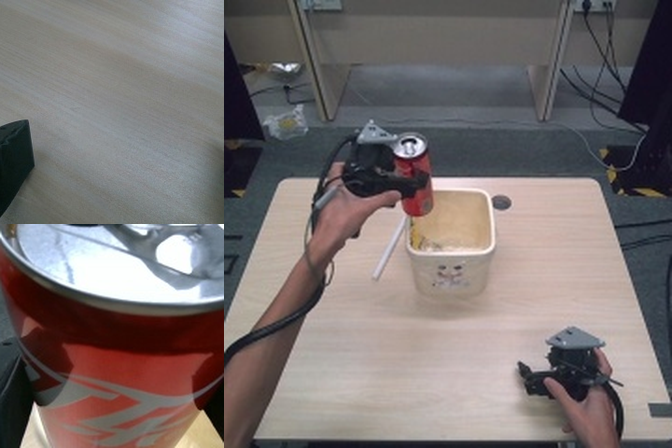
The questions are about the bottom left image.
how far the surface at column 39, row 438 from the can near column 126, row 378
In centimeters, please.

32.1 centimeters

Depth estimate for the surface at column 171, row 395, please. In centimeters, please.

6.5 centimeters

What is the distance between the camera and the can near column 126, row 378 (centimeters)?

5.9 centimeters

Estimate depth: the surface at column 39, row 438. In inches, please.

13.7 inches

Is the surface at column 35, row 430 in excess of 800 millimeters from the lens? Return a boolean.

false

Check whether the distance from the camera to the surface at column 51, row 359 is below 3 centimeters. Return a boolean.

false

